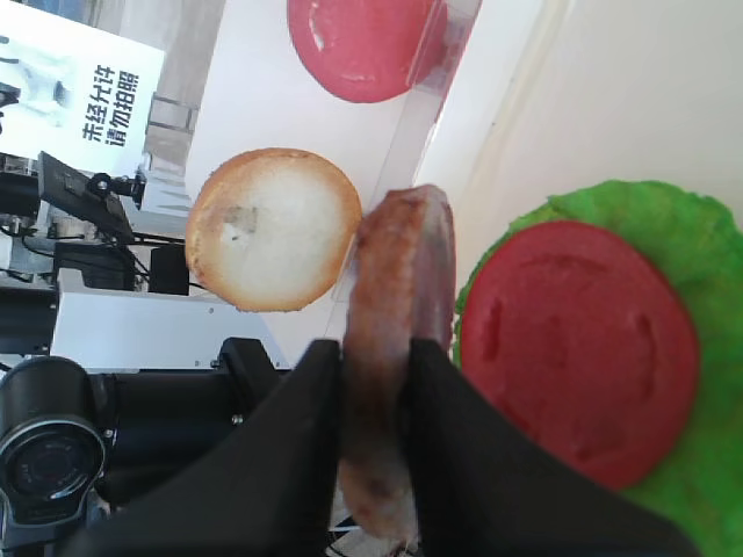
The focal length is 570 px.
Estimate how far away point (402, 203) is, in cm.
12.5
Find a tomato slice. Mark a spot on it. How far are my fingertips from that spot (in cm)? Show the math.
Where the fingertips would meet: at (372, 376), depth: about 12.2 cm
Tomato slice: at (578, 337), depth: about 17.3 cm
Ahead = object depth - fingertip depth = 17.3 - 12.2 = 5.1 cm
Right of the fingertips: about 6.2 cm
Down from the fingertips: about -0.2 cm
Total distance = sqrt(ahead^2 + right^2 + down^2) = sqrt(5.1^2 + 6.2^2 + (-0.2)^2) = 8.0 cm
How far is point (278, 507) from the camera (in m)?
0.061
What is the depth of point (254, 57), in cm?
53.4
